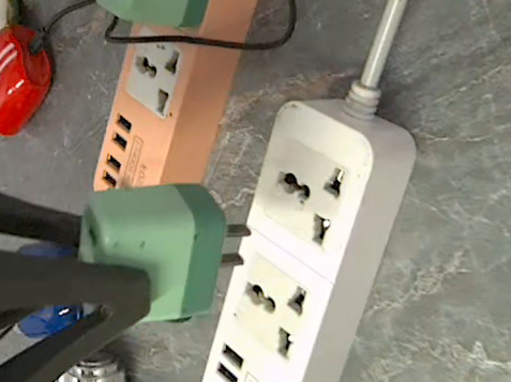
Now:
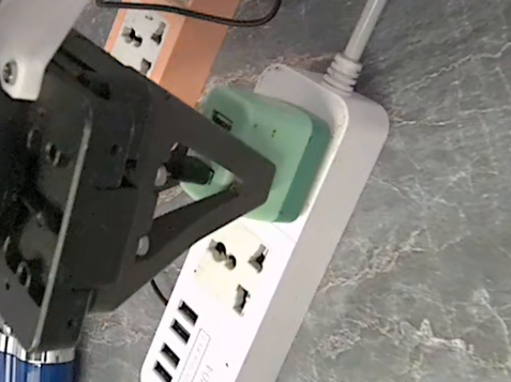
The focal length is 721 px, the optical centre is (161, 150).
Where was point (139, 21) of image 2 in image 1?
[152, 52]
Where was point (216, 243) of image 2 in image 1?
[253, 285]
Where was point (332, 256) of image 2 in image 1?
[374, 280]
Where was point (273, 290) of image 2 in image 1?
[316, 331]
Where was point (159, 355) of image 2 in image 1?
out of view
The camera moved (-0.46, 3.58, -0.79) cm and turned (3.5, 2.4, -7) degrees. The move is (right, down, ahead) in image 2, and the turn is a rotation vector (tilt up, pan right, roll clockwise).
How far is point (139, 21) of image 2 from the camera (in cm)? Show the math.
In image 1: (152, 52)
Lens distortion: small, but non-square pixels can throw off triangulation
Depth ≈ 36.5 cm
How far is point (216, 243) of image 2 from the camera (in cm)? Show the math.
In image 1: (253, 285)
Lens distortion: small, but non-square pixels can throw off triangulation
Depth ≈ 31.5 cm
